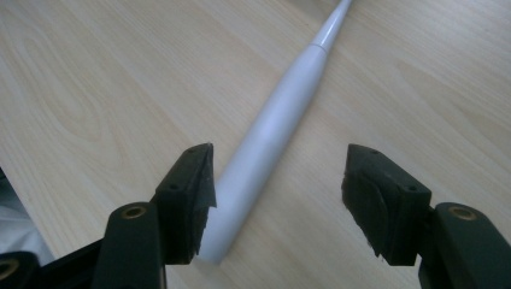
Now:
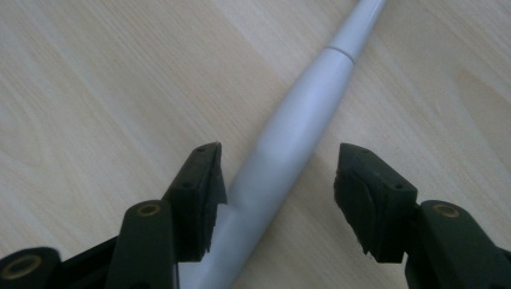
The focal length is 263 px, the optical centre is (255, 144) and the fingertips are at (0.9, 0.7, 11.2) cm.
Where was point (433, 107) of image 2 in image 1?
[386, 84]
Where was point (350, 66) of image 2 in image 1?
[325, 57]
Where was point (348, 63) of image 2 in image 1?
[324, 54]
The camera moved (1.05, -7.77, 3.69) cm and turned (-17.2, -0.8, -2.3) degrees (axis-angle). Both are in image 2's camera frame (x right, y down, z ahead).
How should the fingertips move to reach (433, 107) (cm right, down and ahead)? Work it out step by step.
Same point in image 1: (386, 84)
Lens distortion: small
With the camera's turn undone = (386, 84) rotated by (17.2, 0.8, 2.3) degrees = (412, -3)
Disparity in y = -3 - 107 = -110 px
Pixels from centre = -3 - 144 = -147 px
Depth = (focal length × move down - pixels from centre × move ahead) / disparity = (263 × (-7.77) - (-147) × 3.69) / (-110) = (-2043.51 - (-542.43)) / (-110) = -1501.08 / (-110) = 13.6 cm
Right of the camera = (x - centre x) × depth / focal length = (433 - 255) × 13.6 / 263 = 9.2 cm
Down from the camera = (y - centre y) × depth / focal length = (107 - 144) × 13.6 / 263 = -1.9 cm
Offset = (right, down, depth) - fingertips = (9.2, -1.9, 13.6) - (0.9, 0.7, 11.2) = (8.3, -2.6, 2.4) cm
Between the fingers? no
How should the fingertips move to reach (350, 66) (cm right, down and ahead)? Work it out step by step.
Same point in image 1: (325, 57)
Lens distortion: small
With the camera's turn undone = (325, 57) rotated by (17.2, 0.8, 2.3) degrees = (347, -41)
Disparity in y = -41 - 66 = -107 px
Pixels from centre = -41 - 144 = -185 px
Depth = (focal length × move down - pixels from centre × move ahead) / disparity = (263 × (-7.77) - (-185) × 3.69) / (-107) = (-2043.51 - (-682.65)) / (-107) = -1360.86 / (-107) = 12.7 cm
Right of the camera = (x - centre x) × depth / focal length = (350 - 255) × 12.7 / 263 = 4.6 cm
Down from the camera = (y - centre y) × depth / focal length = (66 - 144) × 12.7 / 263 = -3.8 cm
Offset = (right, down, depth) - fingertips = (4.6, -3.8, 12.7) - (0.9, 0.7, 11.2) = (3.7, -4.5, 1.5) cm
Between the fingers? no
